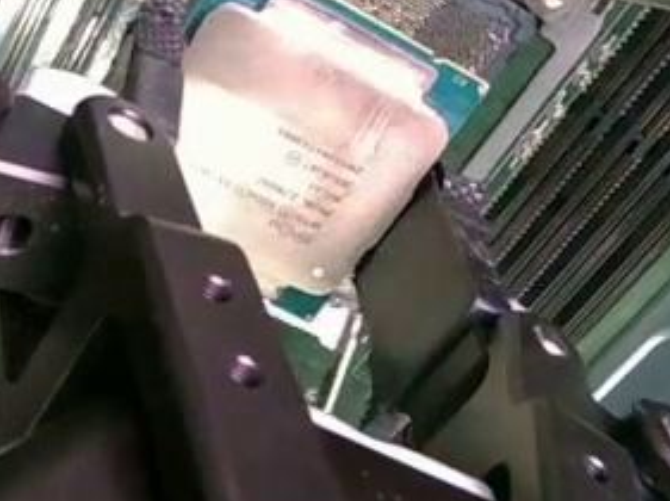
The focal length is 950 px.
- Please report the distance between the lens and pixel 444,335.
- 133 mm.
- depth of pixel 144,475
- 72 mm.
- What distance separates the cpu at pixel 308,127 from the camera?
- 144 mm.
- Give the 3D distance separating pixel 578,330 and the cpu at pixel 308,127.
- 105 mm.
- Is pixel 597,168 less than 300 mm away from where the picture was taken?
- Yes.
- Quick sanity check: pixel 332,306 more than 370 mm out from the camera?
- No.
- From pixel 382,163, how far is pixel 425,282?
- 20 mm.
